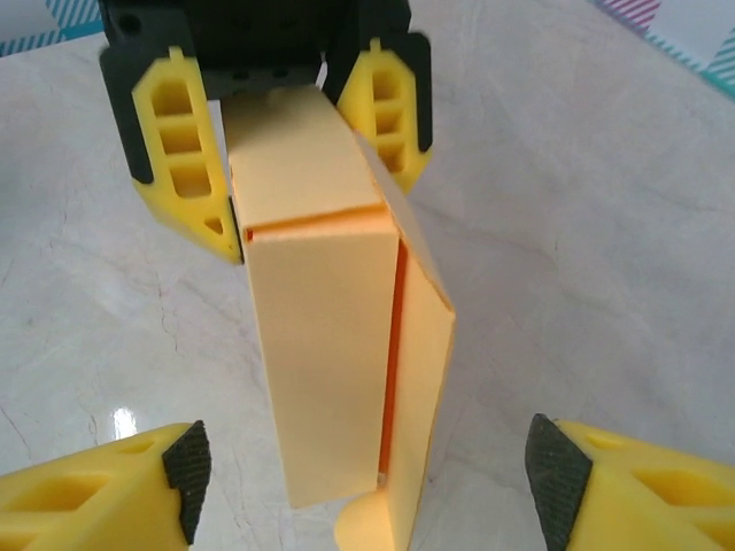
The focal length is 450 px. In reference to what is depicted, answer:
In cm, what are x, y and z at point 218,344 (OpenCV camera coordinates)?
(-10.2, 4.8, 32.1)

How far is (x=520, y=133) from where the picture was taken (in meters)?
0.423

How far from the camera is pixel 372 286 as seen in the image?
0.122m

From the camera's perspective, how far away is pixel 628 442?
0.077m

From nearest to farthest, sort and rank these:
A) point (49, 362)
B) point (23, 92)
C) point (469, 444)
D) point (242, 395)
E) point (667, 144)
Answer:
point (469, 444), point (242, 395), point (49, 362), point (667, 144), point (23, 92)

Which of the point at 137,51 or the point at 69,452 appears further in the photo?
the point at 69,452

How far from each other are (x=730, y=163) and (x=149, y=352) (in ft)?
1.642

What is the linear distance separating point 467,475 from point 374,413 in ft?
0.468

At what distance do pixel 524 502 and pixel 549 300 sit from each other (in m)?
0.139

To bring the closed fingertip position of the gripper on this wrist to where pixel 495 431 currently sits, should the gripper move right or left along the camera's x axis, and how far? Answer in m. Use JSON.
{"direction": "right", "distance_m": 0.081}

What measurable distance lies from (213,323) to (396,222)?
252 mm

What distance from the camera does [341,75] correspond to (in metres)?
0.165

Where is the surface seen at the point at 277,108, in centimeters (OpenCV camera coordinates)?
(-3.1, -6.1, 16.3)

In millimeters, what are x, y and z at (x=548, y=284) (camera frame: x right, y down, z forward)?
(138, 5, 333)

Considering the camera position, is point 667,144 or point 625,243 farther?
point 667,144

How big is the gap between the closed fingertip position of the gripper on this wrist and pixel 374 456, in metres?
0.088

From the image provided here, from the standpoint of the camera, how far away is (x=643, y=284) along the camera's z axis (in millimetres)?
329

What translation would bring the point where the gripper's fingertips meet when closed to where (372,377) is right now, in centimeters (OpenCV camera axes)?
(0.2, -0.3, 5.1)

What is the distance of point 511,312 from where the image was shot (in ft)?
1.057

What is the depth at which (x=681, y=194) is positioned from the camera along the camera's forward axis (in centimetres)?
37.3

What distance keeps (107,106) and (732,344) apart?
59.9 cm

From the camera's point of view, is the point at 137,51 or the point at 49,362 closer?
the point at 137,51

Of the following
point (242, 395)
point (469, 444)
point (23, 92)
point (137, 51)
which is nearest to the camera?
point (137, 51)

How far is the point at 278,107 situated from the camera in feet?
0.534

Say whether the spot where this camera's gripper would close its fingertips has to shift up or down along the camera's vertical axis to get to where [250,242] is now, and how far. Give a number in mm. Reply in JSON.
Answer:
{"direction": "up", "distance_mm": 43}

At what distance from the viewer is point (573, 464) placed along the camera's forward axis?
7.5 centimetres

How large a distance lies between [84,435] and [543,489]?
30.3 cm
